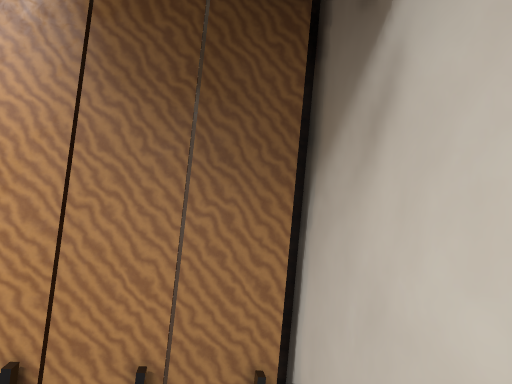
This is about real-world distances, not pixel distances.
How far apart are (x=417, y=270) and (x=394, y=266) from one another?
0.192 ft

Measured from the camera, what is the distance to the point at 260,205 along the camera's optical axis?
0.970 metres

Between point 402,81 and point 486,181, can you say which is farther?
point 402,81

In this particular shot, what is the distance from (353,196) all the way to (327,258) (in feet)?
0.572

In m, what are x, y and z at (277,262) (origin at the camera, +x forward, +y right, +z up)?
(0.969, 0.055, -0.181)

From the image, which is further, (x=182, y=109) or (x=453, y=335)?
(x=182, y=109)

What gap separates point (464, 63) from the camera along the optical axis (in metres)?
0.458

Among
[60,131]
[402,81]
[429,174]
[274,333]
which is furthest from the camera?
[274,333]

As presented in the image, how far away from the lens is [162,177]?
933mm

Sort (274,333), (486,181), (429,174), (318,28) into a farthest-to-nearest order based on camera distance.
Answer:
(318,28) → (274,333) → (429,174) → (486,181)

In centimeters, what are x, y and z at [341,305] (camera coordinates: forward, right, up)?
(73.6, 16.6, -22.1)

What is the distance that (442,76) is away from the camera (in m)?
0.498

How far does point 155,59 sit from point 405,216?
716mm

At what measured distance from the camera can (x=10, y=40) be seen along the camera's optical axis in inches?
35.15

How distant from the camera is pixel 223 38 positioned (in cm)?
97.7

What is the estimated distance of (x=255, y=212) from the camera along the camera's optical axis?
3.172 ft

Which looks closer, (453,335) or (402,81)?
(453,335)

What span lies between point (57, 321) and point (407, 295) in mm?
775

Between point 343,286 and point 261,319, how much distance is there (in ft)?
0.991

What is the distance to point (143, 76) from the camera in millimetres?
939

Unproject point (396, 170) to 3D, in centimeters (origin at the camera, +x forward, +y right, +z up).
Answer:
(58.8, 21.8, 3.3)

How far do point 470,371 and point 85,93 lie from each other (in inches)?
36.43

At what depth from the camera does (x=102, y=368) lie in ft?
2.913
